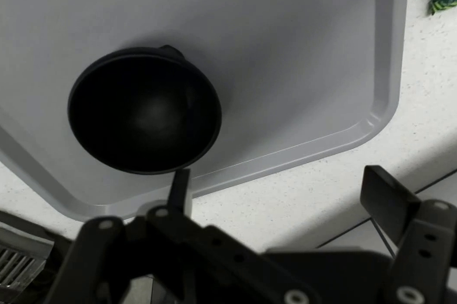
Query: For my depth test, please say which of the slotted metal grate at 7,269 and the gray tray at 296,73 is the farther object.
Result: The slotted metal grate, by depth.
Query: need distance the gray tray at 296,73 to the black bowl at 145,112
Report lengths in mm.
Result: Estimated: 156 mm.
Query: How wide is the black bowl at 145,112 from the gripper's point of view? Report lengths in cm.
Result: Probably around 12.0 cm.
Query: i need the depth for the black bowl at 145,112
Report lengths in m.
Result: Close to 0.279 m.
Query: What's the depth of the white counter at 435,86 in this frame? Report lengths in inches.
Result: About 14.0 in.
